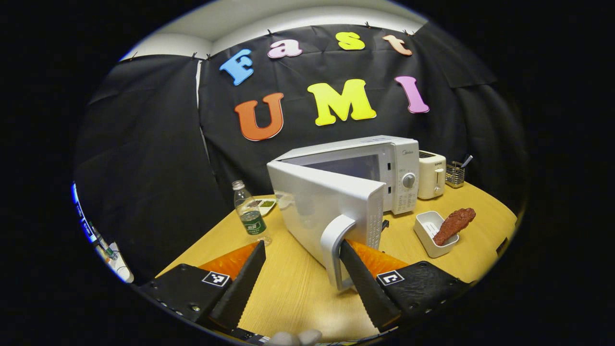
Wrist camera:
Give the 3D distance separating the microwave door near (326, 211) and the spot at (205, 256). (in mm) 425 millimeters.
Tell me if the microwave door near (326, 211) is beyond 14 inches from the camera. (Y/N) N.
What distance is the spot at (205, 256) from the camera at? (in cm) 32.4 centimeters.
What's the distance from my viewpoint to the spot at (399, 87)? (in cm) 62.3 centimeters.
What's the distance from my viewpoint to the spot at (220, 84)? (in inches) 28.0 inches.
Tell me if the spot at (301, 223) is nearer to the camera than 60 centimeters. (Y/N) Y.
